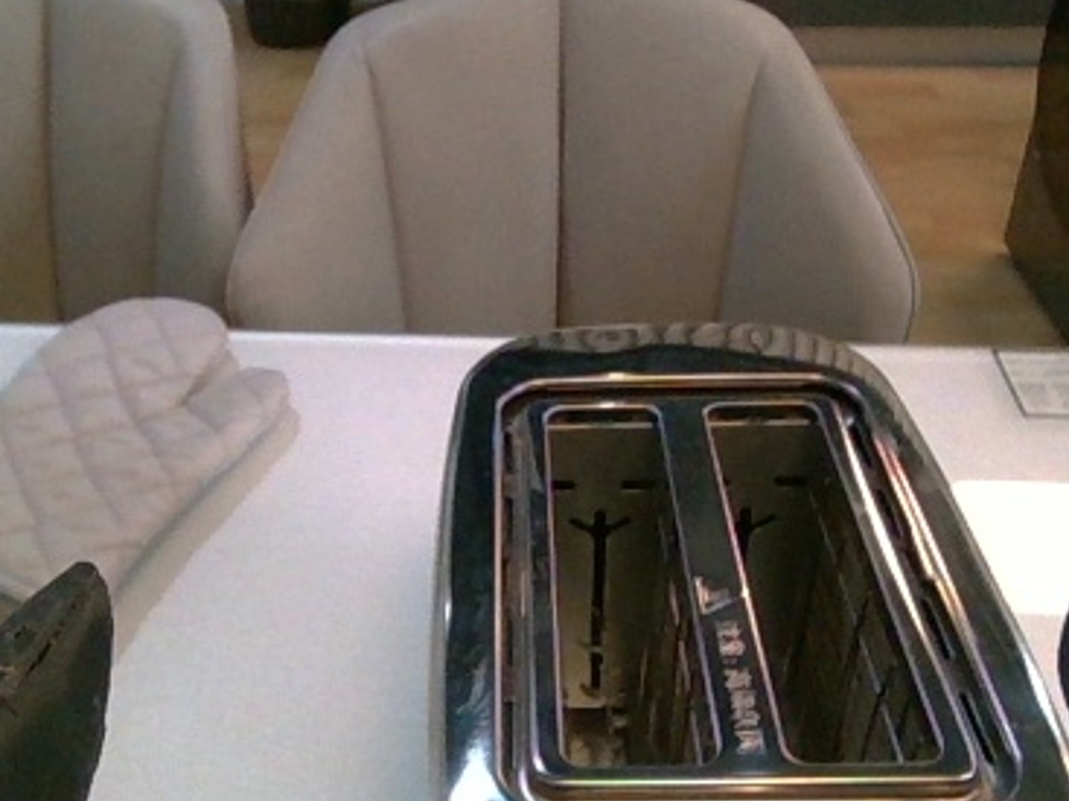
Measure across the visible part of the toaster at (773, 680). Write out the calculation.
Physical size ~ 15.1 cm
Edges: (435, 680), (1038, 680)
Size in pixels = 1038 - 435 = 603 px
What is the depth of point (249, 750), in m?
0.506
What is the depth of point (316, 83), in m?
0.886
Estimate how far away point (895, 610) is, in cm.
31.8
